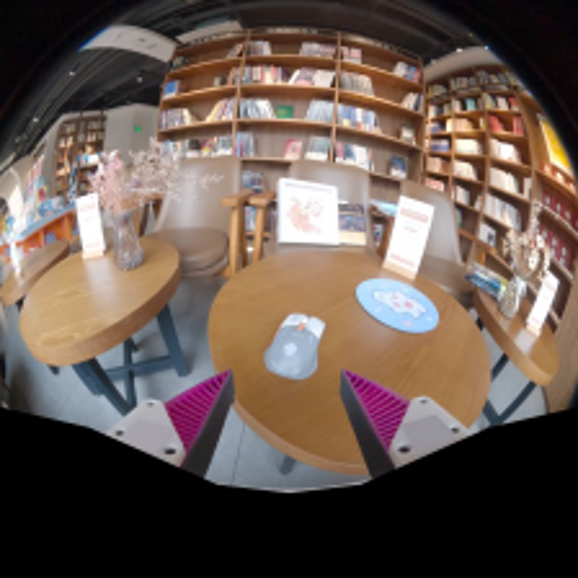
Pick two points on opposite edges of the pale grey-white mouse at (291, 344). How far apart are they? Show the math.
True size ≈ 5.7 cm
Edge pixels: (272, 341), (315, 350)
Apparent size = √((315 - 272)² + (350 - 341)²) = 44 px
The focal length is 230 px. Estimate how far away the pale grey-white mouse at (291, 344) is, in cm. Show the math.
Distance from the camera = focal length × true size / apparent size = 230 × 5.7 / 44 = 29.8 cm
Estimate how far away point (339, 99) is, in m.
1.485
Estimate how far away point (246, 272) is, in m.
0.515
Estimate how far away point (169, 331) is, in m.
0.672
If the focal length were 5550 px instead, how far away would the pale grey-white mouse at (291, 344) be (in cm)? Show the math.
Distance from the camera = focal length × true size / apparent size = 5550 × 5.7 / 44 = 719.0 cm
